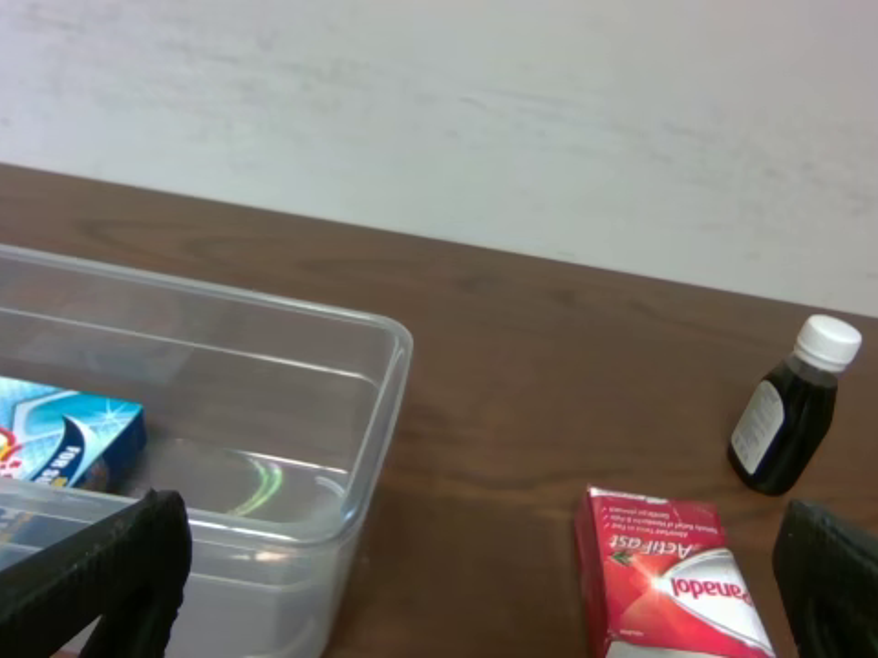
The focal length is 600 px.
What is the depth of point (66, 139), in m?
0.569
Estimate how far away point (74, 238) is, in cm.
48.3
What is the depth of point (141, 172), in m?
0.583
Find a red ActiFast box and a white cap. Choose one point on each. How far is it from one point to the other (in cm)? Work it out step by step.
Red ActiFast box: pixel (666, 600), depth: about 24.7 cm
White cap: pixel (829, 337), depth: about 32.6 cm
Gap across the image: about 15.8 cm
Depth gap = 32.6 - 24.7 = 7.9 cm
Total distance = sqrt(gap across the image^2 + depth gap^2) = sqrt(15.8^2 + 7.9^2) = 17.7 cm
